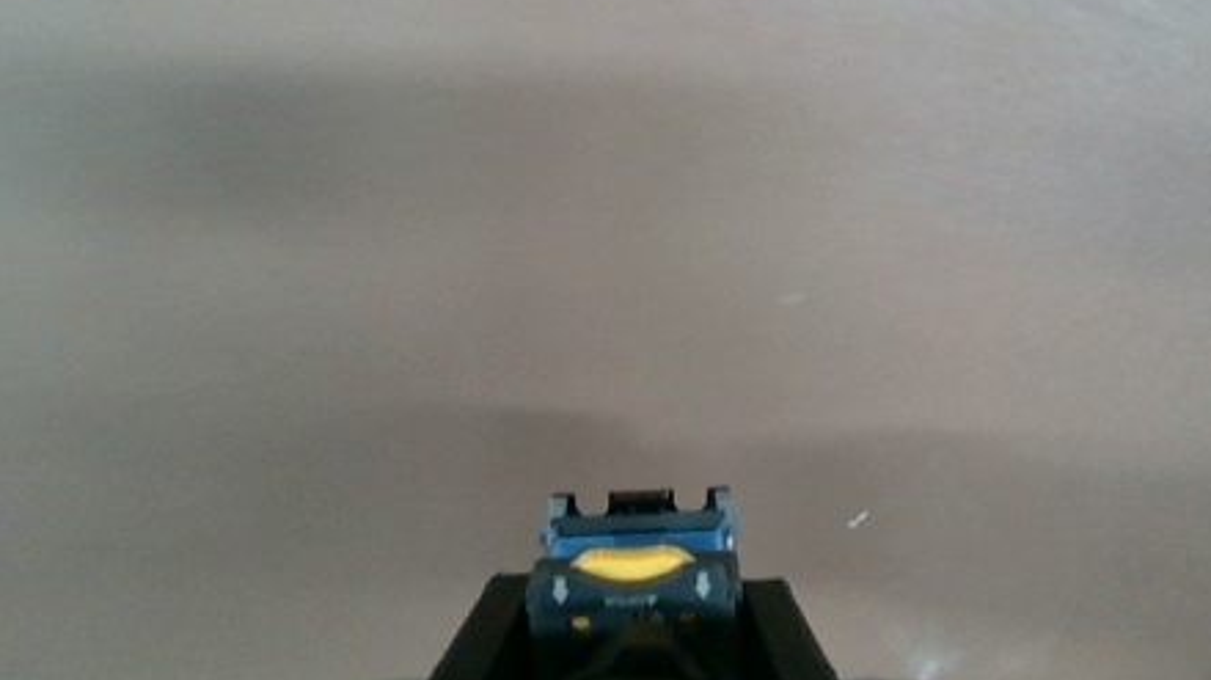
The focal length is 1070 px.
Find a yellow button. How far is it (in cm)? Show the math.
Position in the image: (606, 562)
Edge pixels: (573, 564), (692, 564)
Size in the image = 692 - 573 = 119 px
Actual size ≈ 1.6 cm
Depth = focal length × actual size / size in the image = 1070 × 1.6 / 119 = 14.4 cm
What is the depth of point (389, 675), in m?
0.237
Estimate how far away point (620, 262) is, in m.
0.220
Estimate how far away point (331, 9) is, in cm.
21.2
